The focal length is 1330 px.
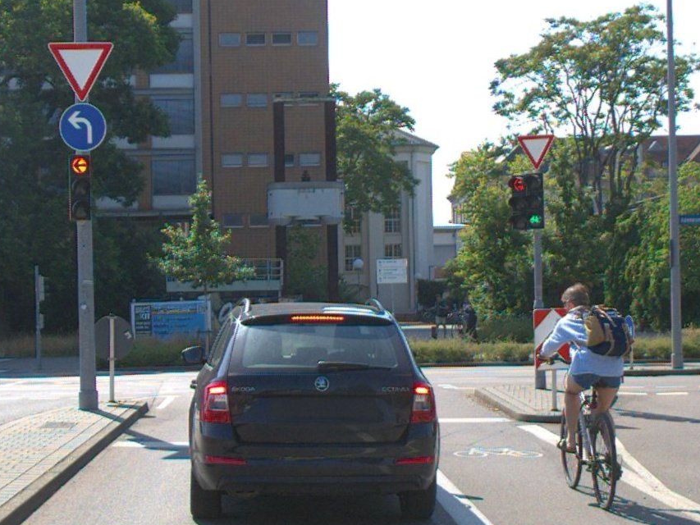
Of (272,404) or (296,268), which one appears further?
(296,268)

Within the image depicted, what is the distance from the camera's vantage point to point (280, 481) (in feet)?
27.2

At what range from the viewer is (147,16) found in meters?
59.5

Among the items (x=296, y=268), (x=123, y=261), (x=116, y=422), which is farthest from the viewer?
(x=296, y=268)

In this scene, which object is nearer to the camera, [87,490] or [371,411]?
[371,411]

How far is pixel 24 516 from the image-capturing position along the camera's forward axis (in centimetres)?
880

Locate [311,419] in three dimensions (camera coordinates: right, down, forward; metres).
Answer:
(-0.25, 0.97, 8.53)

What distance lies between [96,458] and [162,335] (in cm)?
4216

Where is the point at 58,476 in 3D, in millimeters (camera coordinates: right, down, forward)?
(-2318, 1625, 10445)

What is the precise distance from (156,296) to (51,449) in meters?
50.4

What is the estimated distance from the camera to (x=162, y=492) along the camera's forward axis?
10.3 m

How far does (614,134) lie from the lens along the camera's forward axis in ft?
232

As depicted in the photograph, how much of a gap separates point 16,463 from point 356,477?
13.2 ft

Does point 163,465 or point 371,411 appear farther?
point 163,465

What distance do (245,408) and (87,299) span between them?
54.7 m

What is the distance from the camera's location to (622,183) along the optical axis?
75.6 meters

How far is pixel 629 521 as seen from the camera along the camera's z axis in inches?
364

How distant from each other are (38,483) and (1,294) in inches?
2017

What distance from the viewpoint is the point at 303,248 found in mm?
70819

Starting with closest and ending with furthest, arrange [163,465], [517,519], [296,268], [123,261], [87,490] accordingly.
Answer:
[517,519] < [87,490] < [163,465] < [123,261] < [296,268]

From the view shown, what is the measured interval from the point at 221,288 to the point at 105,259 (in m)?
5.33

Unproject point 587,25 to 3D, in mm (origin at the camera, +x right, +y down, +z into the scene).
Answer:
(12988, -12367, 73152)

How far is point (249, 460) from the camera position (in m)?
8.38
